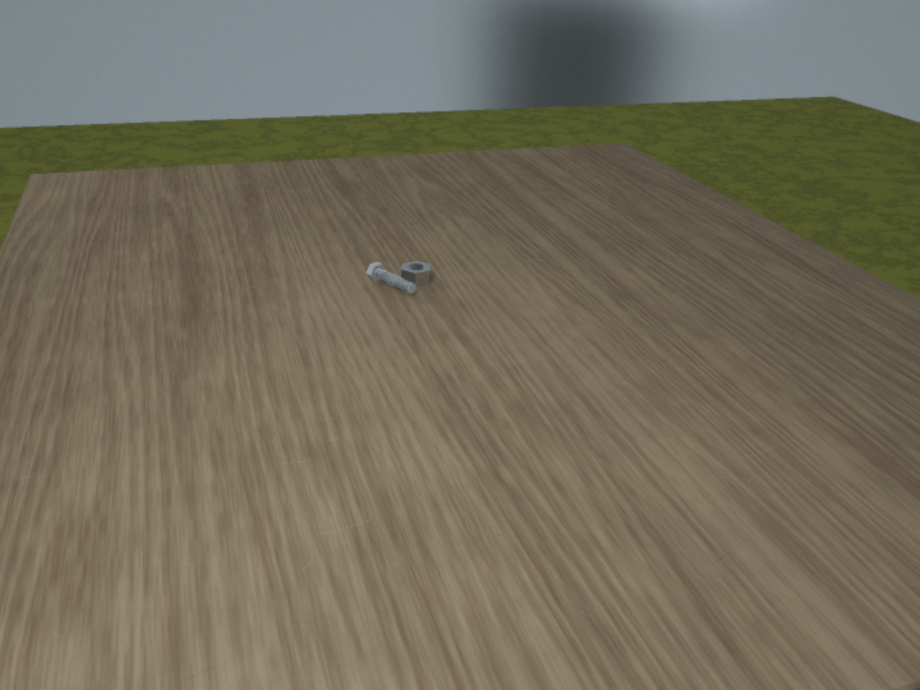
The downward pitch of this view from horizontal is 28°.
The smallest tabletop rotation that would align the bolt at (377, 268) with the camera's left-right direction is 45°.
